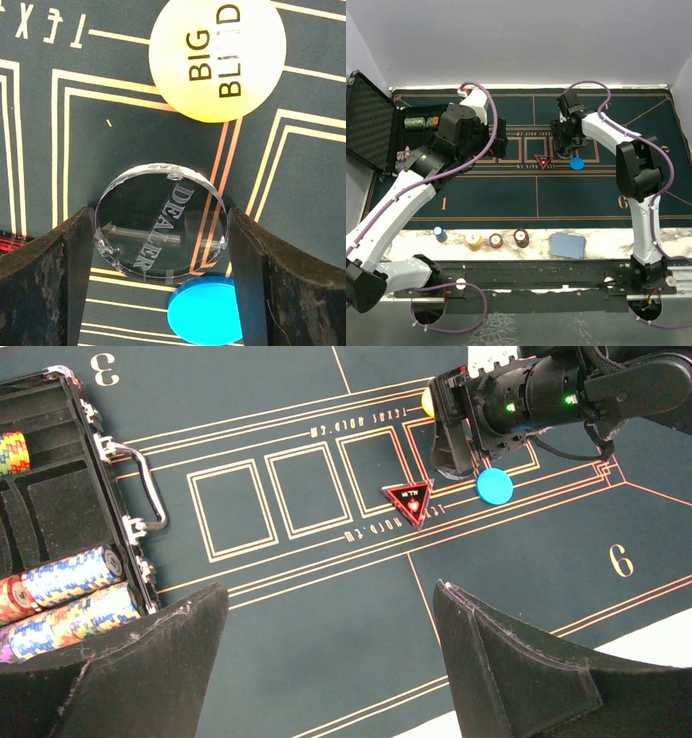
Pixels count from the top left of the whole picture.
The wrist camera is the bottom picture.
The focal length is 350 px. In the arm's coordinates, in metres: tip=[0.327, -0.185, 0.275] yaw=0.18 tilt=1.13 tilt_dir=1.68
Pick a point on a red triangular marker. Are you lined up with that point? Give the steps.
Red triangular marker: at (412, 501)
Spot straight below the gripper: (306, 619)
Gap right in the picture ≈ 0.126 m
Gap up in the picture ≈ 0.142 m
Picture right, in the arm's axes = (cos(yaw), sin(yaw)) = (cos(0.18), sin(0.18)) = (0.984, 0.179)
Picture up, in the arm's axes = (-sin(yaw), cos(yaw)) = (-0.179, 0.984)
Move = gap right * picture right + gap up * picture up = 0.126 * (0.984, 0.179) + 0.142 * (-0.179, 0.984) = (0.099, 0.162) m
New position = tip + move = (0.327, -0.185) + (0.099, 0.162) = (0.426, -0.023) m
Length of the move = sqrt(0.099^2 + 0.162^2) = 0.190 m
Lined up (within 0.02 m)? 0.190 >= 0.02, so no
